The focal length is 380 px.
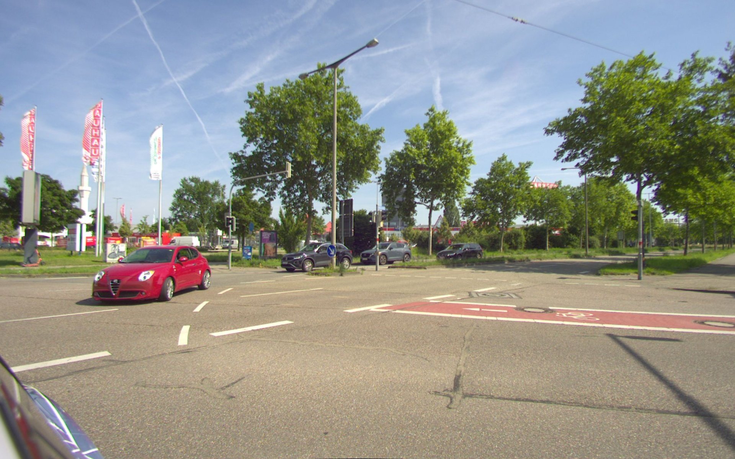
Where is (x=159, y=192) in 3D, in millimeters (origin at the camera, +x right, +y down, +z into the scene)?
(-18533, -3178, 34989)

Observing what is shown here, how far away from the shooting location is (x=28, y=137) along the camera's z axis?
30.1 meters

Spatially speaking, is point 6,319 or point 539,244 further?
point 539,244

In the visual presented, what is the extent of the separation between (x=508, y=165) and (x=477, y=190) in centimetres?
471

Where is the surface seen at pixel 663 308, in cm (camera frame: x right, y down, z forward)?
(711, 183, 898)

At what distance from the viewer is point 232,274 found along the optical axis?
65.3ft

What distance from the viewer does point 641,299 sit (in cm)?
1051

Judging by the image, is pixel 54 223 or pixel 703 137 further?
pixel 54 223

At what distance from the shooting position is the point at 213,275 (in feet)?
42.4

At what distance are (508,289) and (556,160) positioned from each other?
17.2 metres

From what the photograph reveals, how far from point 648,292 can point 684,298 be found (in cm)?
142

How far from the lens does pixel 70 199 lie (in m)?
43.6

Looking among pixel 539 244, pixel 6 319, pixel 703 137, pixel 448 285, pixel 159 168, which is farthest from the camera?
pixel 539 244

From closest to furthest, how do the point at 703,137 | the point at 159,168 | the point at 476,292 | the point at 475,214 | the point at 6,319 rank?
the point at 6,319 < the point at 476,292 < the point at 703,137 < the point at 159,168 < the point at 475,214

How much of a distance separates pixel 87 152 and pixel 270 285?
24.0 m

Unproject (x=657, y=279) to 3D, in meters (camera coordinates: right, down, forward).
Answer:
(12.97, 2.17, 16.73)

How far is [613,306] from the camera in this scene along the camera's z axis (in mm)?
9145

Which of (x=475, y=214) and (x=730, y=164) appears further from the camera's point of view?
(x=475, y=214)

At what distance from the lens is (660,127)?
19.0m

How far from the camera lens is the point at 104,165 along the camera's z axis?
1296 inches

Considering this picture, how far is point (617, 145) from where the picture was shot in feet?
65.8

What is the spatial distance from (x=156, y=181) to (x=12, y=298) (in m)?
27.2

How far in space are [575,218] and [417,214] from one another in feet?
131
